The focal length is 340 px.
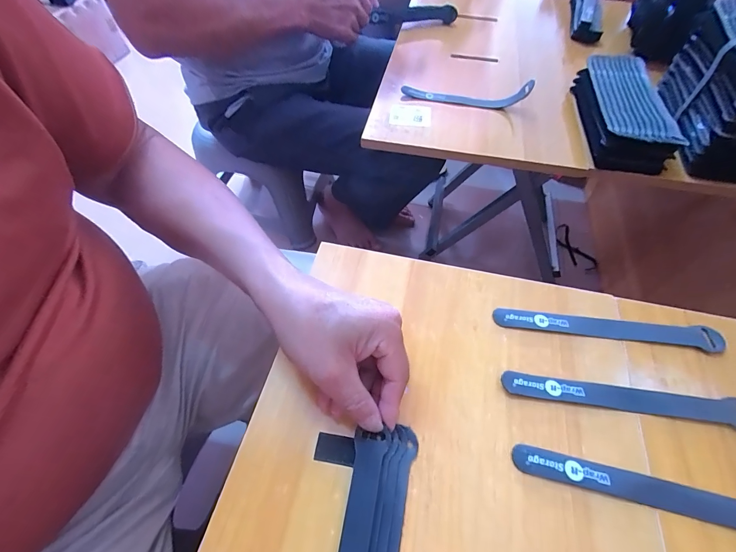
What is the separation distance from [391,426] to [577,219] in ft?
3.906

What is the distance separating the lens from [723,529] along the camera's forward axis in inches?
8.96

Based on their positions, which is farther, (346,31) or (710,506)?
(346,31)

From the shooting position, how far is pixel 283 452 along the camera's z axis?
10.04 inches

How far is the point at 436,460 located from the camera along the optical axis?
25.4 cm

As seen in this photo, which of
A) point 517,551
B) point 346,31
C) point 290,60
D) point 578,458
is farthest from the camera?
point 290,60

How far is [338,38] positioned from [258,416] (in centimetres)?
60.3

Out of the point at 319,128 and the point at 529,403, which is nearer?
the point at 529,403

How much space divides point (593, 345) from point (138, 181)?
42.1 cm

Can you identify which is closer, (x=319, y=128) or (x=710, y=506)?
(x=710, y=506)

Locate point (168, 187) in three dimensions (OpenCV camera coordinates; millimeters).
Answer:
(-170, -75, 298)

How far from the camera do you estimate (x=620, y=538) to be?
22.8 cm

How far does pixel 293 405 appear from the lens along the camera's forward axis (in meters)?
0.267

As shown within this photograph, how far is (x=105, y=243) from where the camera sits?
0.338 metres

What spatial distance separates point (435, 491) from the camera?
243 mm

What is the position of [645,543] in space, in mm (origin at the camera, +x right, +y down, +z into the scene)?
(186, 180, 226)

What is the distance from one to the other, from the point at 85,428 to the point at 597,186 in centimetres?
128.7

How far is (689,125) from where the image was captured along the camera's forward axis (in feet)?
1.472

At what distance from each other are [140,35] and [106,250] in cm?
32.9

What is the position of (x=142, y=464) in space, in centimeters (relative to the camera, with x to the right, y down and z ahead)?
(-22.3, 18.7, 34.8)

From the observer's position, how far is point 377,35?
29.96 inches

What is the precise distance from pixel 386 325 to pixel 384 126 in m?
0.350

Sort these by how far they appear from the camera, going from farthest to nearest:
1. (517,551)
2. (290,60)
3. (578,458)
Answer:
(290,60) → (578,458) → (517,551)
